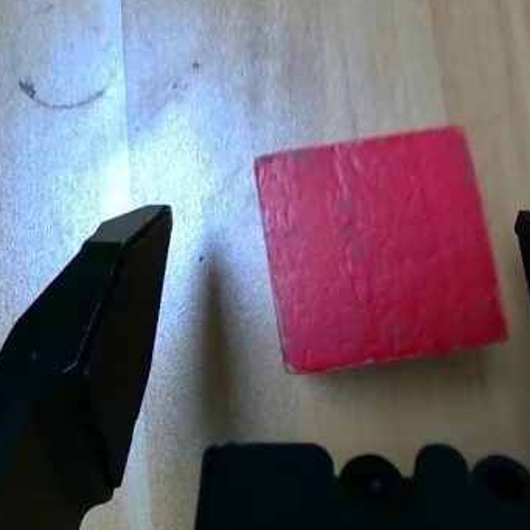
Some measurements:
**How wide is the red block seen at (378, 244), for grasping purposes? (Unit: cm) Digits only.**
3.9

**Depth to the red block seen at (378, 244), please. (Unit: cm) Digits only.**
10.7

